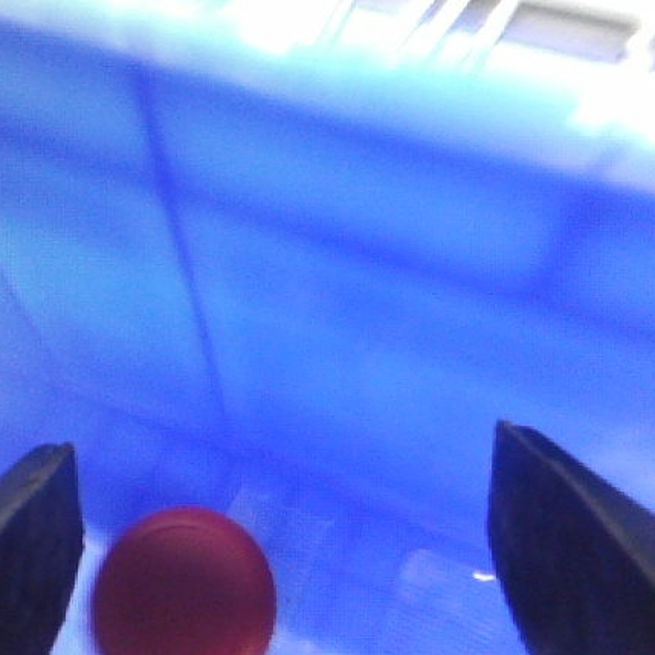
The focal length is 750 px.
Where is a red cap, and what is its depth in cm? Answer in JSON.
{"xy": [183, 587], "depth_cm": 15.9}
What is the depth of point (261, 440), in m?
0.234
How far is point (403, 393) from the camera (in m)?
0.176
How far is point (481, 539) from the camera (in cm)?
22.5
